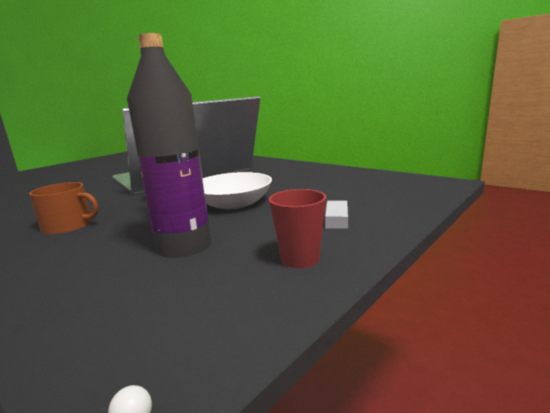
Depth to the mug seen at <63, 207>, please. Give it in mm.

Its depth is about 653 millimetres.

Estimate the distance that separates the bottle seen at <168, 153> and the surface at <461, 385>. Give it in mm.

Around 1195 millimetres.

Ranking the bottle seen at <168, 153> and the bowl seen at <235, 186> by distance from the camera, which comes out farther?

The bowl lies farther out.

From where the camera sits, does the surface at <461, 385> lie nearer than the cup seen at <298, 225>? True or false?

false

need distance the cup seen at <298, 225> to the surface at <178, 99>
Give it in mm.

Straight line: 233 millimetres.

